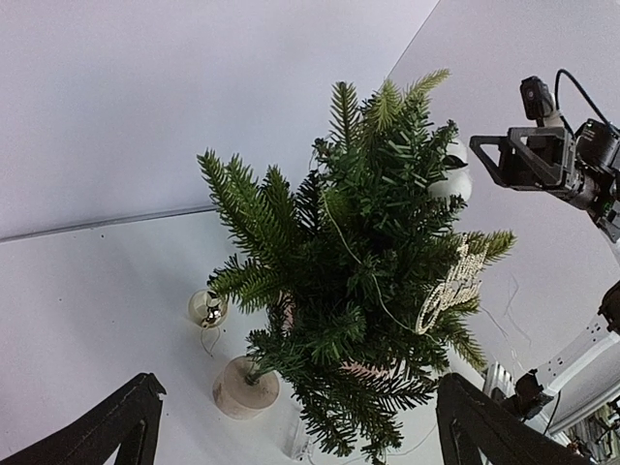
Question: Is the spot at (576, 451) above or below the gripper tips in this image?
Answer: Below.

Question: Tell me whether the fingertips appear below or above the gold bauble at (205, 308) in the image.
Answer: Below.

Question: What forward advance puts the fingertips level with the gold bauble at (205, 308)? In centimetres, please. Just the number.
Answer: 27.9

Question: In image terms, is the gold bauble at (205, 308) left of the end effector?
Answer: Yep.

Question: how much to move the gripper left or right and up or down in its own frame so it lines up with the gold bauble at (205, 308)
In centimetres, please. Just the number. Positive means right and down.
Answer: -13.2, 19.7

